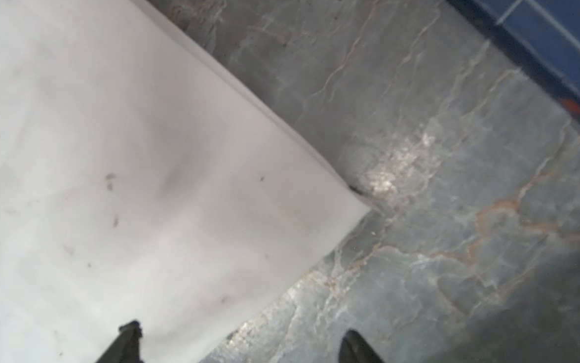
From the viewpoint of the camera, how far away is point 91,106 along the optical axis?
113 millimetres

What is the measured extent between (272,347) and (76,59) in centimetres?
13.1

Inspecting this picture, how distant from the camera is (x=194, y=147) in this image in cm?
11.9

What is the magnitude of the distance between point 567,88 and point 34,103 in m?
0.176

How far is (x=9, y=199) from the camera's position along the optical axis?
123 mm

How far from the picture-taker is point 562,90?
0.108 m

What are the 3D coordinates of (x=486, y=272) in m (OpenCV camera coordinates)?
(0.070, 0.030, 0.134)

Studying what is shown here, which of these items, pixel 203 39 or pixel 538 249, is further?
pixel 538 249

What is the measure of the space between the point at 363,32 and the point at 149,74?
74 mm

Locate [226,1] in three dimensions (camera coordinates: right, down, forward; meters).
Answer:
(-0.021, -0.055, 0.104)

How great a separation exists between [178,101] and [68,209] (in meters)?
0.063

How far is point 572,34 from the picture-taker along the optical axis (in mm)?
100

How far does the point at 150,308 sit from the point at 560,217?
15.6 centimetres

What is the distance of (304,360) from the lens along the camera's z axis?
147 mm

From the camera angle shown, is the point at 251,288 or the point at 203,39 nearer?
the point at 203,39

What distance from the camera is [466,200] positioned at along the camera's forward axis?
0.125 meters

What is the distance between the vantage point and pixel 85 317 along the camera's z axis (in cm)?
14.0

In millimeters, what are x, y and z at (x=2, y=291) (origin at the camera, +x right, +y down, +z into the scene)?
(-128, 46, 136)

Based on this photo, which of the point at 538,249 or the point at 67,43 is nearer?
the point at 67,43

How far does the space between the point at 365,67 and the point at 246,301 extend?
0.095 m

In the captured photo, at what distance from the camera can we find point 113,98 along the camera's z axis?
11.2cm
